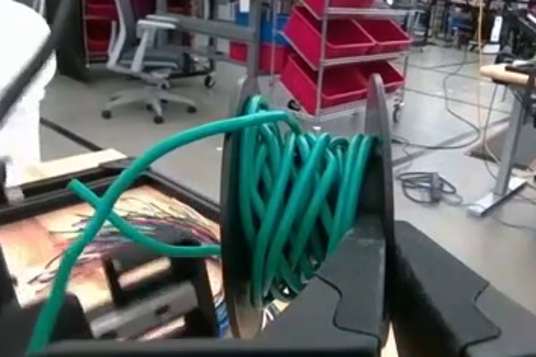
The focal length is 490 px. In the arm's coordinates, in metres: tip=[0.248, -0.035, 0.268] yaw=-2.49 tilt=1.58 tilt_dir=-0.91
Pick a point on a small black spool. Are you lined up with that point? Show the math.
Small black spool: pixel (376, 201)
Going straight down, the gripper lands at: (387, 237)
Error right in the image ≈ -0.003 m
Error up in the image ≈ 0.003 m
Image right, in the arm's axes = (cos(yaw), sin(yaw)) = (cos(-2.49), sin(-2.49)) = (-0.795, -0.606)
Image up, in the arm's axes = (-sin(yaw), cos(yaw)) = (0.606, -0.795)
Move = error right × image right + error up × image up = -0.003 × (-0.795, -0.606) + 0.003 × (0.606, -0.795) = (0.004, -0.001) m
New position = tip + move = (0.248, -0.035) + (0.004, -0.001) = (0.252, -0.036) m
Length of the move = √(0.004² + (-0.001)²) = 0.004 m
Lined up (within 0.02 m)? 0.004 < 0.02, so yes
